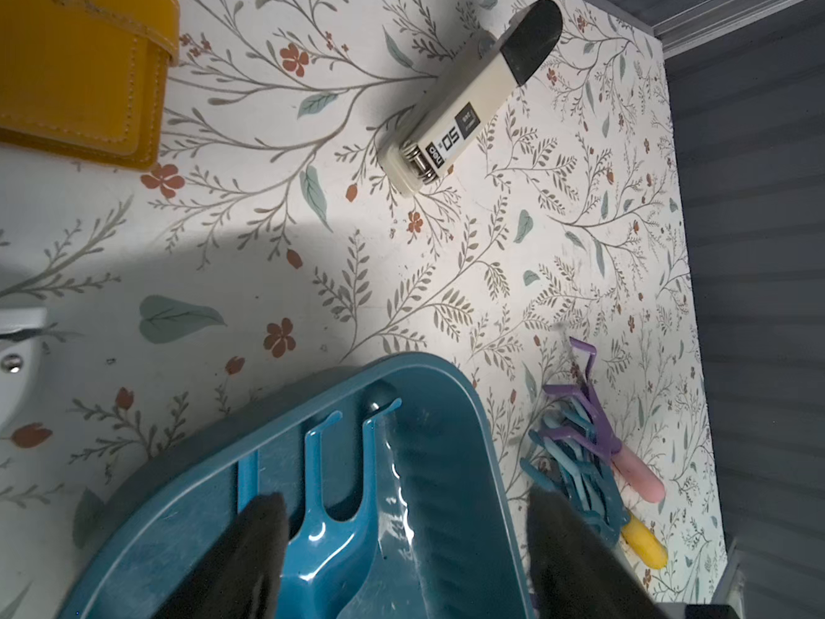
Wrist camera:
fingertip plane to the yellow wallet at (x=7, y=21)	8.4 centimeters
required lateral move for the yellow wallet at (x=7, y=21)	left
